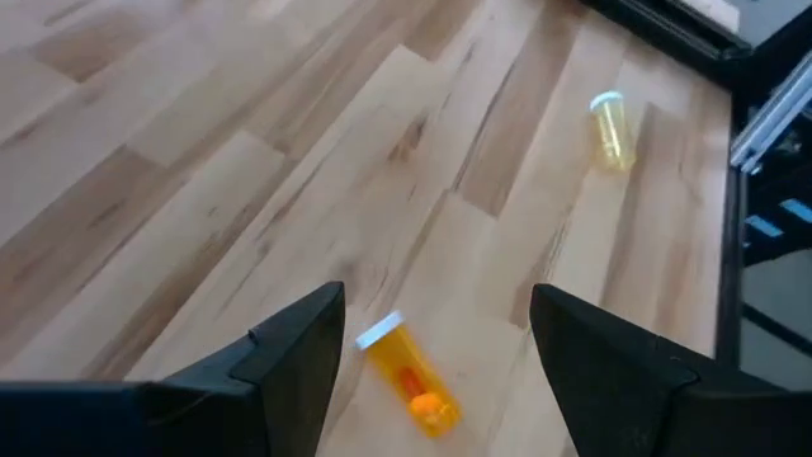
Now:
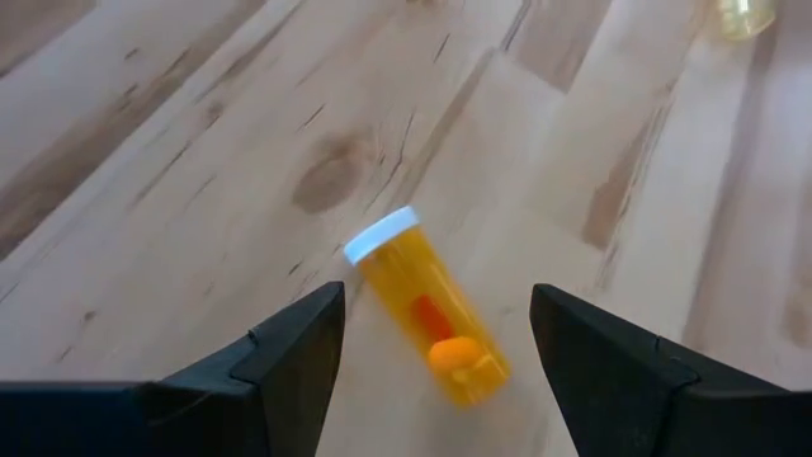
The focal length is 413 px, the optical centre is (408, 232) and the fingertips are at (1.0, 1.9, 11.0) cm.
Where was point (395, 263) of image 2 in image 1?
[388, 349]
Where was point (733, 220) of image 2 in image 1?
[615, 301]
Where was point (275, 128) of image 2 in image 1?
[305, 257]
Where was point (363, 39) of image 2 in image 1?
[361, 189]
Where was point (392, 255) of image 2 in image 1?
[386, 344]
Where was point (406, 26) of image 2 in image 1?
[389, 176]
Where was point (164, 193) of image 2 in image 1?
[236, 307]
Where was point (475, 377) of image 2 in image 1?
[439, 420]
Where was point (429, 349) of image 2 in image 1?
[409, 402]
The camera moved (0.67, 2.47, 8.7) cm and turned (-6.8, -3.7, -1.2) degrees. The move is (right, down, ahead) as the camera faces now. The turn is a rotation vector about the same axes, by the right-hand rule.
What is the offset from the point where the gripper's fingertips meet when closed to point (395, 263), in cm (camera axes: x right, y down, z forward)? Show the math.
Same point in image 1: (388, 349)
Lens distortion: small
Without the rotation = (388, 349) rotated by (6.8, 3.7, 1.2) degrees = (413, 297)
Parallax in y = 297 − 263 = 34 px
Pixels from centre = 297 − 232 = 65 px
Depth = (focal length × move down − pixels from centre × move ahead) ÷ parallax = (413 × 2.47 − 65 × 8.7) ÷ 34 = (1020.11 − 565.5) ÷ 34 = 454.61 ÷ 34 = 13.4 cm
Right of the camera = (x − centre x) × depth ÷ focal length = (395 − 408) × 13.4 ÷ 413 = -0.4 cm
Down from the camera = (y − centre y) × depth ÷ focal length = (263 − 232) × 13.4 ÷ 413 = 1.0 cm
From the fingertips = (right, down, depth) − fingertips = (-0.4, 1.0, 13.4) − (1.0, 1.9, 11.0) = (-1.4, -0.9, 2.4) cm
Is that point where the fingertips would close? no
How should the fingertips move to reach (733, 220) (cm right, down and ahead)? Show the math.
Same point in image 1: (615, 301)
Lens distortion: small
Without the rotation = (615, 301) rotated by (6.8, 3.7, 1.2) degrees = (645, 258)
Parallax in x = 645 − 733 = -88 px
Pixels from centre = 645 − 408 = 237 px
Depth = (focal length × move right − pixels from centre × move ahead) ÷ parallax = (413 × 0.67 − 237 × 8.7) ÷ (-88) = (276.71 − 2061.9) ÷ (-88) = -1785.19 ÷ (-88) = 20.3 cm
Right of the camera ≈ 16.3 cm
Down from the camera ≈ -0.6 cm
From the fingertips = (right, down, depth) − fingertips = (16.3, -0.6, 20.3) − (1.0, 1.9, 11.0) = (15.3, -2.5, 9.3) cm
Is that point where the fingertips would close? no
